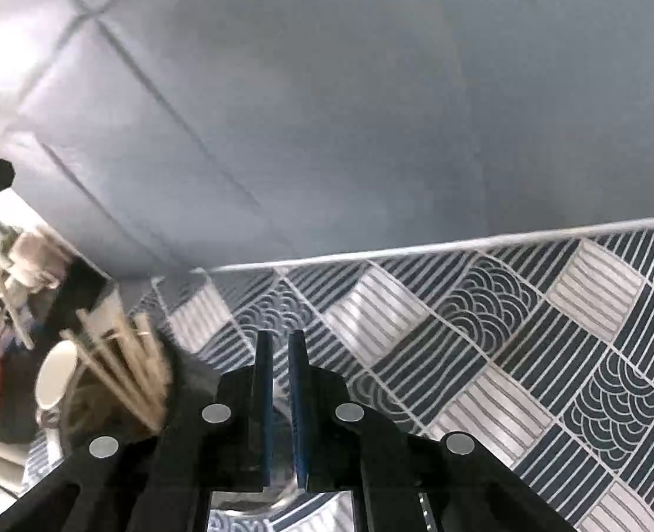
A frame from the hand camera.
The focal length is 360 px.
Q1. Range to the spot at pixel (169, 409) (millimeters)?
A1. I'd estimate 153 millimeters.

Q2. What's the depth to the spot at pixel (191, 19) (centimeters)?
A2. About 18 centimeters from the camera.

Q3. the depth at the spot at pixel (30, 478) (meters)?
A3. The spot at pixel (30, 478) sits about 0.34 meters away.

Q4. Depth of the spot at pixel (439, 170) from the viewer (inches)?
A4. 10 inches or so.

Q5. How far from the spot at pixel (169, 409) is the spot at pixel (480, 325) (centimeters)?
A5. Roughly 24 centimeters.

